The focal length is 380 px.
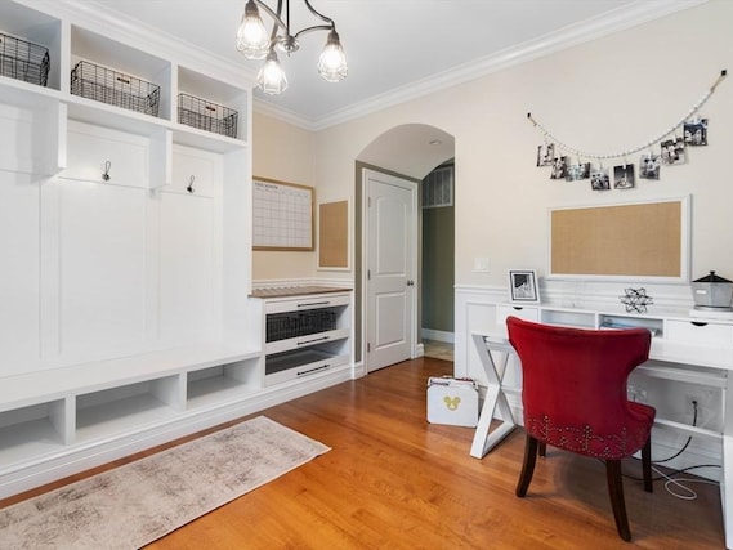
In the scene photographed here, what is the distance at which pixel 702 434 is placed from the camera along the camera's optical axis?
5.93 feet

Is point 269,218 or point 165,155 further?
point 269,218

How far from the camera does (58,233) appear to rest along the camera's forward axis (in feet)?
8.13

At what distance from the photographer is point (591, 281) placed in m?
2.46

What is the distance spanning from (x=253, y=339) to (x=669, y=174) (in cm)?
303

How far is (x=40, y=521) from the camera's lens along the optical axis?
1714 millimetres

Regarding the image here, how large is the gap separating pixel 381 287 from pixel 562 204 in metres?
2.06

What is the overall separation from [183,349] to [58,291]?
2.95ft

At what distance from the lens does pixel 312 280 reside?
418 centimetres

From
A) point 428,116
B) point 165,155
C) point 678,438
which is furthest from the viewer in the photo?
point 428,116

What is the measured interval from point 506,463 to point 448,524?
2.27ft

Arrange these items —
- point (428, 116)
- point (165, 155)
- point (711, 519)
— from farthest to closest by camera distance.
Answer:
point (428, 116) → point (165, 155) → point (711, 519)

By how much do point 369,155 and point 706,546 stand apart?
3.56m

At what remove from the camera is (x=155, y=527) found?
5.51 feet

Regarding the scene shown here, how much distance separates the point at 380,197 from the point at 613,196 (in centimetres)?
227

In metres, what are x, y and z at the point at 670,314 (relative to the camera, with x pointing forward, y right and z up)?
(2.02, 1.62, -0.21)

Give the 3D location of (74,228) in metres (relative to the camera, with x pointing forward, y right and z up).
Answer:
(2.55, -1.94, 0.31)

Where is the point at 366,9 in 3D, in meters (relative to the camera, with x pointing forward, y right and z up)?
(2.32, 0.00, 1.61)

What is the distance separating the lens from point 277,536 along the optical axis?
5.38 feet

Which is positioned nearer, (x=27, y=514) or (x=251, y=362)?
(x=27, y=514)

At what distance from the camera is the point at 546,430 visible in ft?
5.79

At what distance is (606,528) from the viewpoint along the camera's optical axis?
167 cm

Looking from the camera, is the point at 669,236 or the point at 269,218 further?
the point at 269,218
